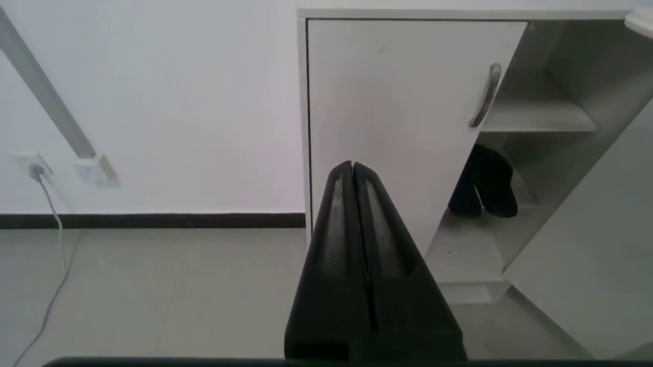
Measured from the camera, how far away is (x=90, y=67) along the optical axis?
0.744m

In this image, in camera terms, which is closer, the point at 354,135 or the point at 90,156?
the point at 354,135

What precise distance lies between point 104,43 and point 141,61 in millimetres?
75

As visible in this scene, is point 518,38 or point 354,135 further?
point 354,135

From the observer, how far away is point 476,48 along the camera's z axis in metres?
0.407

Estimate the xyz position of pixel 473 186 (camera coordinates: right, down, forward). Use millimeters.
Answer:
(366, -3, 812)

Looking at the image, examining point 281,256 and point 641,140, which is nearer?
point 641,140

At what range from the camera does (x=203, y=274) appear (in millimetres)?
1066

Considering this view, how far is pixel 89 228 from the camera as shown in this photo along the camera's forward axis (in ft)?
3.838

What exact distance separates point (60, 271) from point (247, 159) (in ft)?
2.432

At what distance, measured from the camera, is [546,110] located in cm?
63.3

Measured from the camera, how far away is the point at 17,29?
683 mm

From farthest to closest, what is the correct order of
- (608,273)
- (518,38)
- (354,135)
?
(608,273) > (354,135) > (518,38)

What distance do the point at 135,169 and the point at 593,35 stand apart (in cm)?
115.5

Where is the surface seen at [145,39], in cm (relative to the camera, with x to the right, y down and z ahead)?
(-38.0, -31.4, 70.0)

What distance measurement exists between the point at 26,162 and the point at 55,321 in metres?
0.474

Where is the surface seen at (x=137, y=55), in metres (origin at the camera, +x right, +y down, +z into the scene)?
(-0.412, -0.289, 0.725)

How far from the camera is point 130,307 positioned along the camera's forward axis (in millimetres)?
995

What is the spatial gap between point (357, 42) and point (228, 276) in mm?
884

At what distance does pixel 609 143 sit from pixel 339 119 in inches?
19.86

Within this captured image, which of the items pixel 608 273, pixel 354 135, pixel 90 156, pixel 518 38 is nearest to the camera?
pixel 518 38

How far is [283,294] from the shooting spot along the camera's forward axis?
3.373 ft

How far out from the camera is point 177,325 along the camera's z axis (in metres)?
0.963
